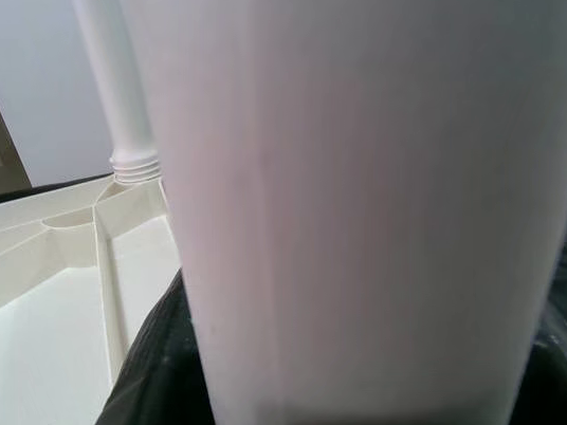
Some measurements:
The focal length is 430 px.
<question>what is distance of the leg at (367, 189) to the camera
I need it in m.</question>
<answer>around 0.046 m</answer>
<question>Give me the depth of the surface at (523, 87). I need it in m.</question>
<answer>around 0.042 m</answer>
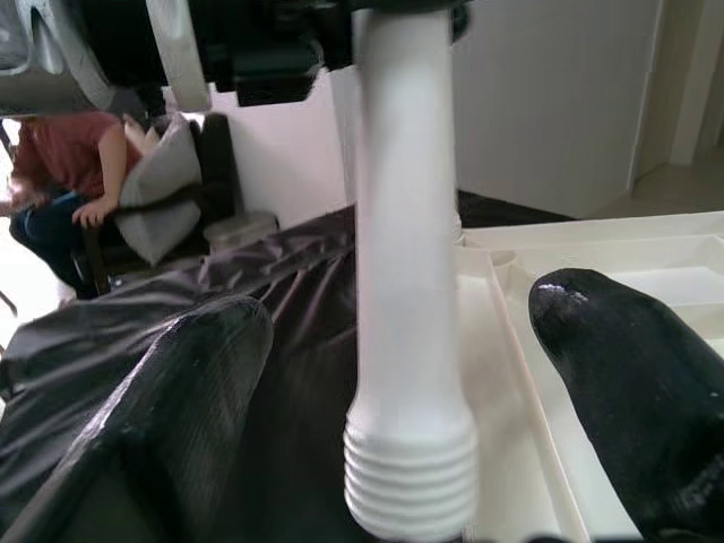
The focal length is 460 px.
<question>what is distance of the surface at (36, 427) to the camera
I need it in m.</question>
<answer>around 0.312 m</answer>
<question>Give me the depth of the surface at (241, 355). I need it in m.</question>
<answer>around 0.082 m</answer>
